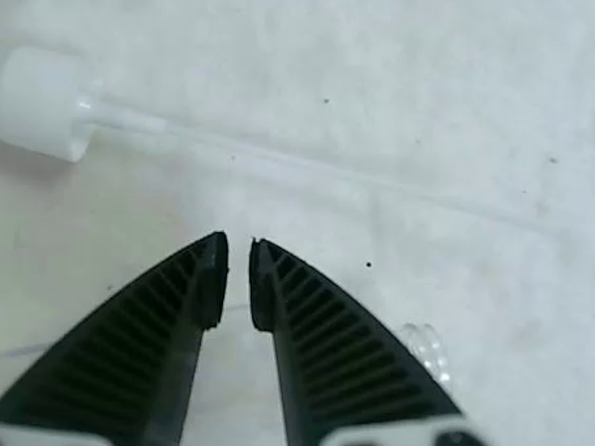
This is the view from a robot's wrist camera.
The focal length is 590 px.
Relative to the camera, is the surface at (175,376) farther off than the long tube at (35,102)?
no
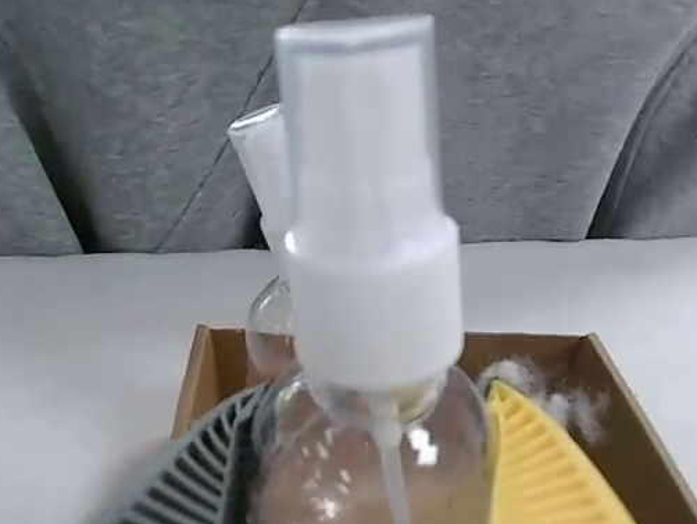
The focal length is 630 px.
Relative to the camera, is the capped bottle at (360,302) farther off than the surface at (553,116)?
no
